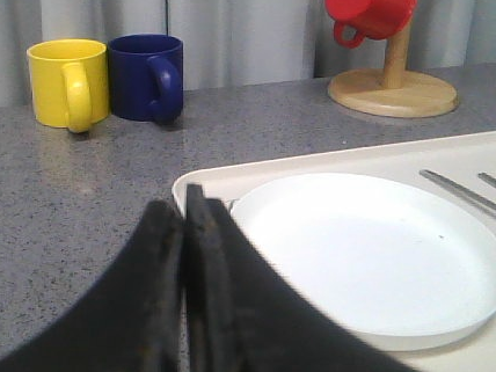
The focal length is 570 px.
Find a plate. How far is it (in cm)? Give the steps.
Pixel: (385, 255)
Edges: (268, 181), (486, 321)
Apparent span = √((486 - 268)² + (321 - 181)²) = 259 px
True span ≈ 18.2 cm
Depth = focal length × true span / apparent span = 570 × 18.2 / 259 = 40.1 cm
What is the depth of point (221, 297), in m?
0.080
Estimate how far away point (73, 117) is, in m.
0.585
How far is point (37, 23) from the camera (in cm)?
69.3
